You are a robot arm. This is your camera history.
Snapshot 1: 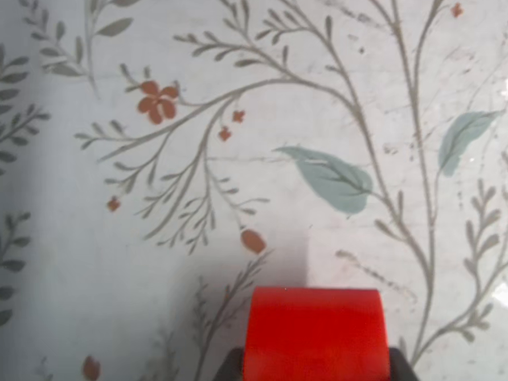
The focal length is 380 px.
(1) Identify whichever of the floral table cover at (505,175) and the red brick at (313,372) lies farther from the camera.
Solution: floral table cover
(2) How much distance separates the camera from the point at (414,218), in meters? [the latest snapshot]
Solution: 0.119
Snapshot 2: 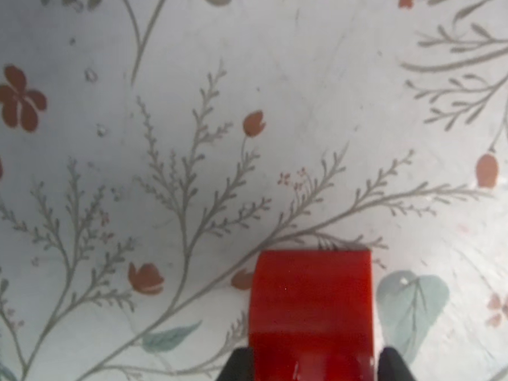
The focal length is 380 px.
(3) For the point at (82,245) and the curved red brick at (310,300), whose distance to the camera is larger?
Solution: point at (82,245)
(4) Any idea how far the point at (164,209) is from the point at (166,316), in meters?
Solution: 0.034
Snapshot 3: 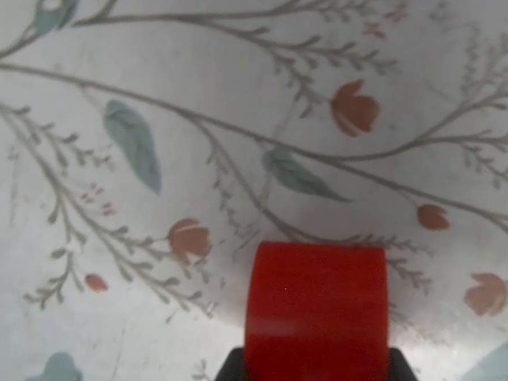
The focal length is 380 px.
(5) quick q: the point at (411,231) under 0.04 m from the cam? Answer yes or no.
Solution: no
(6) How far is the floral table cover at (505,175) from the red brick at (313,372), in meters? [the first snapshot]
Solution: 0.086
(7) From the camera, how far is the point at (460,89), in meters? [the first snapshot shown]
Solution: 0.114
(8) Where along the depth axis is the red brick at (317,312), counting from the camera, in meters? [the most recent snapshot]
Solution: 0.085
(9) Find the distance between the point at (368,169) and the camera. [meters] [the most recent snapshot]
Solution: 0.089
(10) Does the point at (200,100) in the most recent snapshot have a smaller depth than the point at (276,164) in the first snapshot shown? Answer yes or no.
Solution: yes
